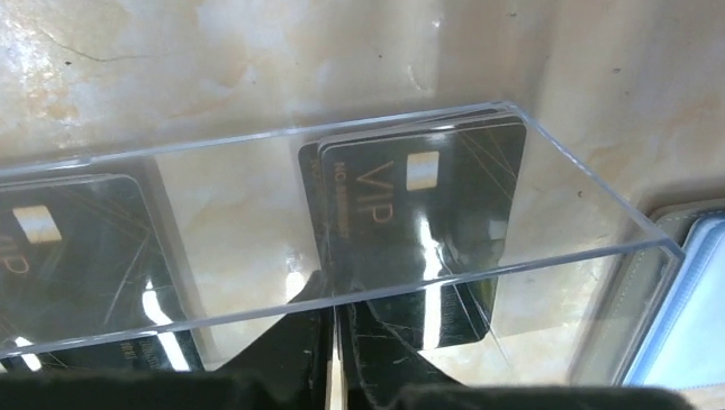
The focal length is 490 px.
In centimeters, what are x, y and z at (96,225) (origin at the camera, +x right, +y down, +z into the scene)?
(-7.3, 0.6, 12.9)

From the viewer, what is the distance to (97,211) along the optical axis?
127 millimetres

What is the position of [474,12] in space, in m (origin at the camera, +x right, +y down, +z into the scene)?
(0.026, -0.045, 0.119)

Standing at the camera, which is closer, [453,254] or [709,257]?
[453,254]

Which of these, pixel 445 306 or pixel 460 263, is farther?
pixel 445 306

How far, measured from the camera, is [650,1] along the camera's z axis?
0.412 ft

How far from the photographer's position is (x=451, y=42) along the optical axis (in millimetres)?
121

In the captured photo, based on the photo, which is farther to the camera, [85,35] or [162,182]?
[162,182]

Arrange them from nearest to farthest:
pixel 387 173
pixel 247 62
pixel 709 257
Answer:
1. pixel 247 62
2. pixel 387 173
3. pixel 709 257

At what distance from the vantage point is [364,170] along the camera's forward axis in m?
0.134

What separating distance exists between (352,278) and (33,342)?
0.330 feet

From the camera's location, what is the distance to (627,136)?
148mm

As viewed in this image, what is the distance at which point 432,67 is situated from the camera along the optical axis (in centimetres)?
12.4

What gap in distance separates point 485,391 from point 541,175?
0.124m

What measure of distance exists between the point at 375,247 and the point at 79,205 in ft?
0.269

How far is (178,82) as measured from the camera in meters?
0.114

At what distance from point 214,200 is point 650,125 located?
0.419ft

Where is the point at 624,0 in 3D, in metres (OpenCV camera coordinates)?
(0.064, -0.050, 0.124)

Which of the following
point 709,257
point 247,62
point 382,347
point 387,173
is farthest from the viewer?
point 709,257

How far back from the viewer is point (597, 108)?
5.52 inches

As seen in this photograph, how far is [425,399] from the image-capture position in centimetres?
3.6

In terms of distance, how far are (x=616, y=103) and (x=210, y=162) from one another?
0.371 ft

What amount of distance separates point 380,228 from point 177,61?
2.74 inches
